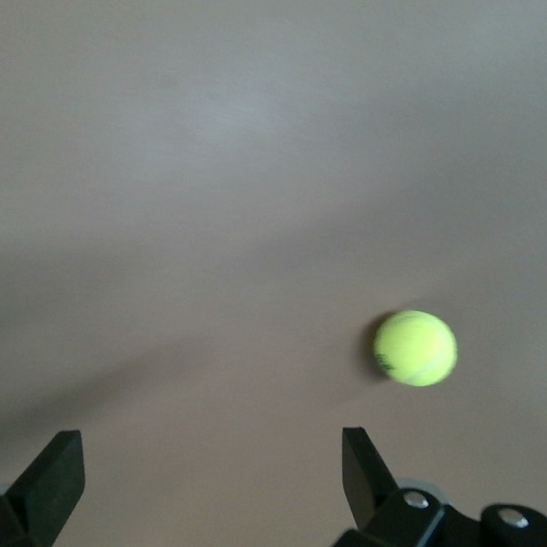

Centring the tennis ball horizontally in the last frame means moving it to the left.
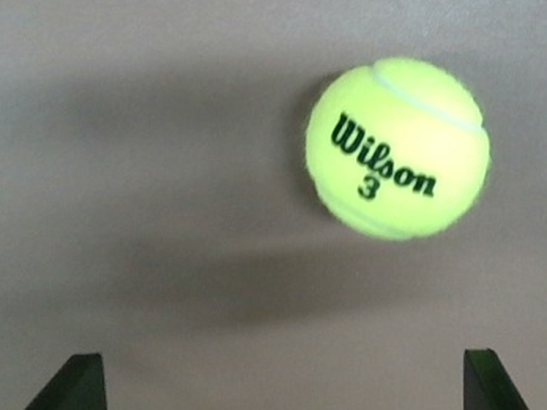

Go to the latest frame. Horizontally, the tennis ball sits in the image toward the right.
